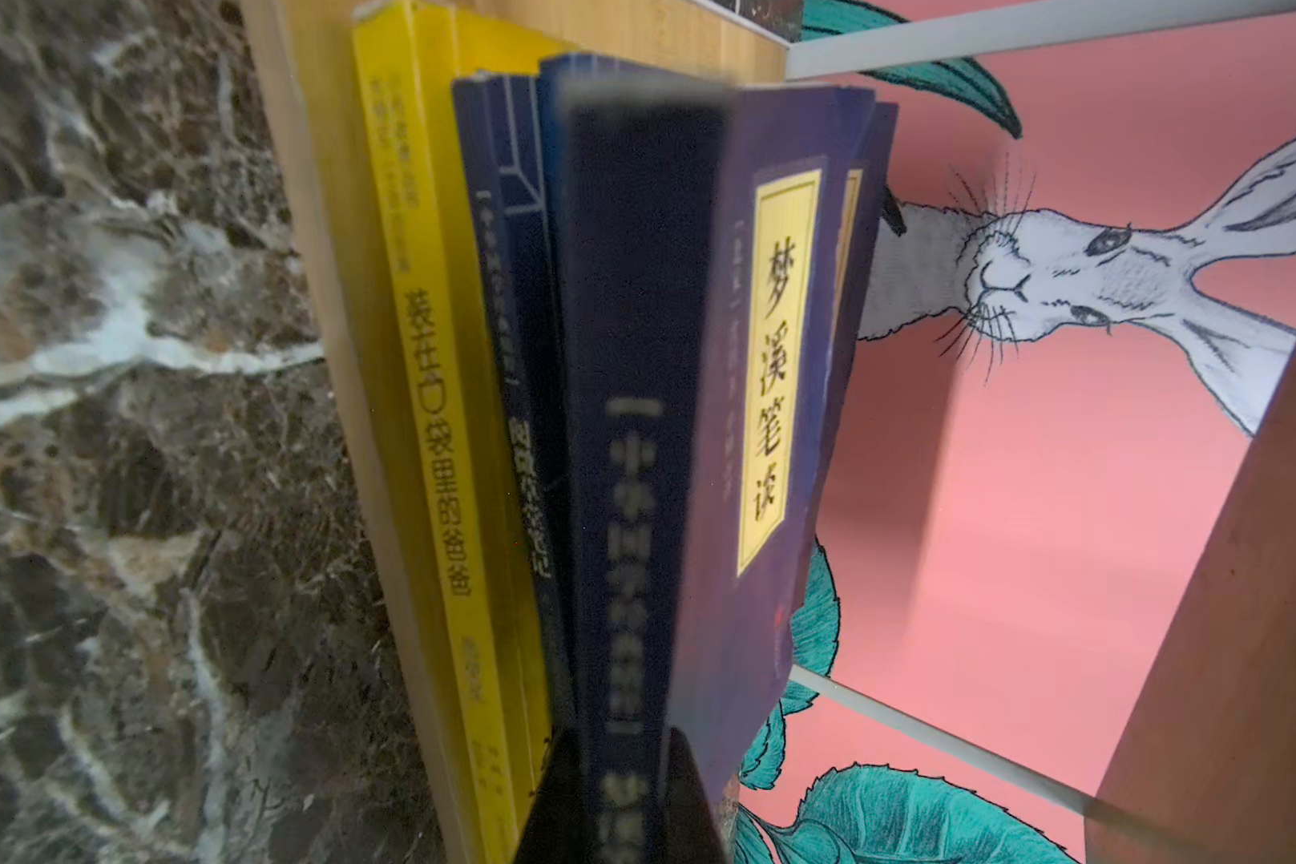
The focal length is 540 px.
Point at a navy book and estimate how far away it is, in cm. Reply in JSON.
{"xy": [499, 145], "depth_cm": 8.5}
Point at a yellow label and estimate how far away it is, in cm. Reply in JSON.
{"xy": [788, 292], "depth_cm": 11.8}
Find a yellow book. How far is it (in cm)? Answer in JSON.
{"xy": [419, 45], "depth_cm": 7.9}
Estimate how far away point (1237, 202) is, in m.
0.246
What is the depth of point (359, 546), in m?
0.144
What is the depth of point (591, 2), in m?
0.124
